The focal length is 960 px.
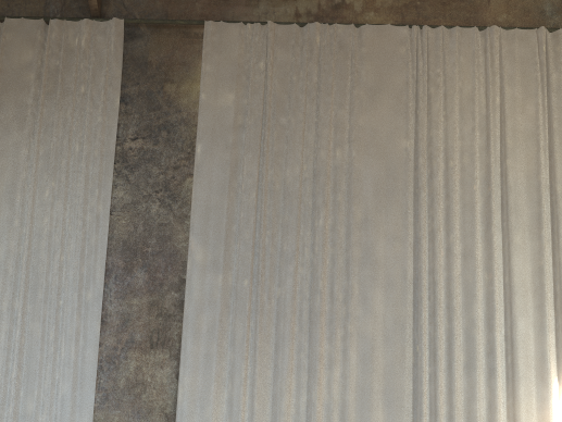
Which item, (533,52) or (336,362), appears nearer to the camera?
(336,362)

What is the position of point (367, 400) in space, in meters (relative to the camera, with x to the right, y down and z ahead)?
(0.95, 2.02, 10.26)

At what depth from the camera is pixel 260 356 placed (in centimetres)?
1042

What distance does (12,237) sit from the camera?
35.7ft

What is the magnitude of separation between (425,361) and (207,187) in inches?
126

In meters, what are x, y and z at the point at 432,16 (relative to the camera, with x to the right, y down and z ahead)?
(1.81, -2.30, 12.70)

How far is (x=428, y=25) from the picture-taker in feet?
41.0

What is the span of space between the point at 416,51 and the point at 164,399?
17.1 ft

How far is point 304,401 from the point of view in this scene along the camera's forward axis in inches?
404

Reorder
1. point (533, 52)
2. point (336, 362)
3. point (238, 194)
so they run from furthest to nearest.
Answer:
point (533, 52) → point (238, 194) → point (336, 362)

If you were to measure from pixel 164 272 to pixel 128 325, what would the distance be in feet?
2.49

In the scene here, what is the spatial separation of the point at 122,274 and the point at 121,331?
2.26 feet

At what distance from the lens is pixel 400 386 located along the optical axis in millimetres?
10375

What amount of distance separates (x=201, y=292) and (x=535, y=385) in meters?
3.76

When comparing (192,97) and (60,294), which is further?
(192,97)

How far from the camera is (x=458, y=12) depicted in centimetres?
1274

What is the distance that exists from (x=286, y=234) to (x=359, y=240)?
826 millimetres

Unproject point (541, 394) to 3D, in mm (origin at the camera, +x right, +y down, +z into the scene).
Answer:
(2799, 1965, 10438)

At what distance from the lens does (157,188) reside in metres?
11.5

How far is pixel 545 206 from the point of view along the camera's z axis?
1146 centimetres

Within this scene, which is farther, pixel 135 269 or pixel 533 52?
pixel 533 52

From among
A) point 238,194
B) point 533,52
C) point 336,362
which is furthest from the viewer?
point 533,52

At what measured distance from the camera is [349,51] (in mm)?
12210
